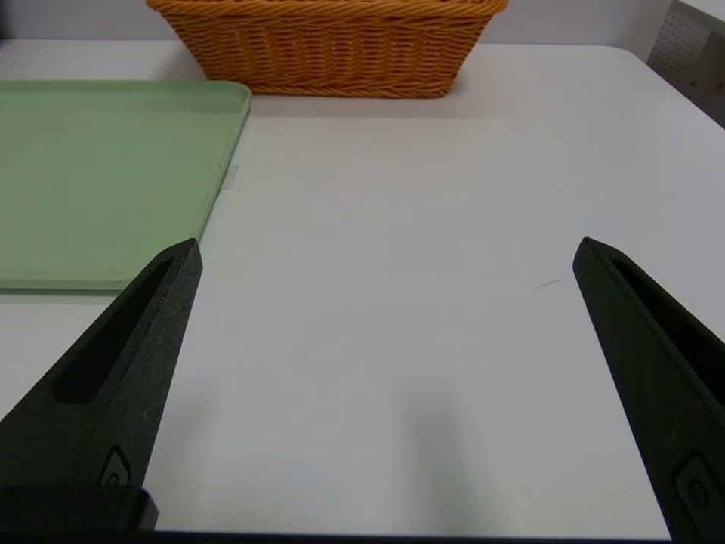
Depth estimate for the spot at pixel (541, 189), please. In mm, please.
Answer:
348
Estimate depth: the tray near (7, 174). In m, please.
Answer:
0.340
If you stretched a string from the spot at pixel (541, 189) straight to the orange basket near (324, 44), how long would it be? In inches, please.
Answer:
8.4
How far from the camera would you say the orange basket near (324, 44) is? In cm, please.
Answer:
40.8
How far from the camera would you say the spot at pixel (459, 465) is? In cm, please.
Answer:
19.5
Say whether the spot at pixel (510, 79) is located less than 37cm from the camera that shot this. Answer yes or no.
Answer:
No.
